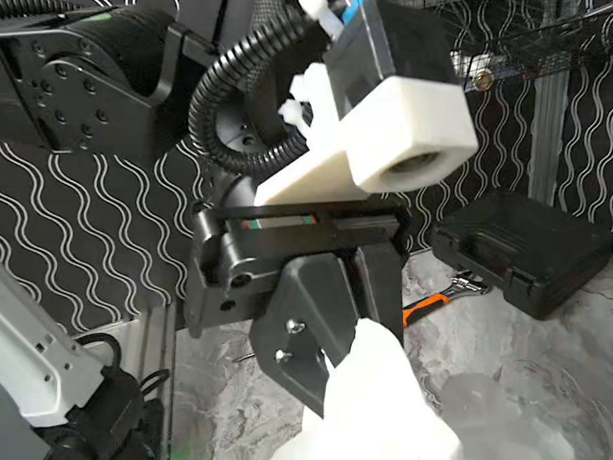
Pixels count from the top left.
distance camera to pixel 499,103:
766 mm
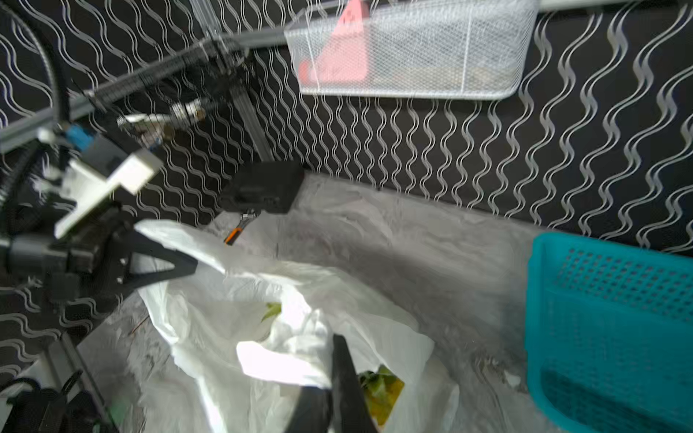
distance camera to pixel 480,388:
391 mm
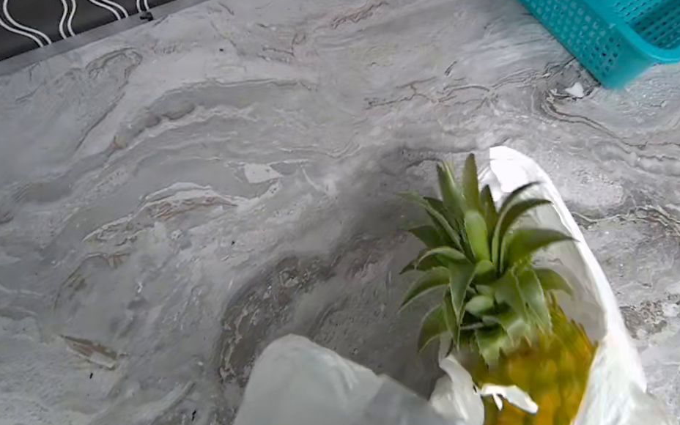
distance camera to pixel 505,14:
554 mm
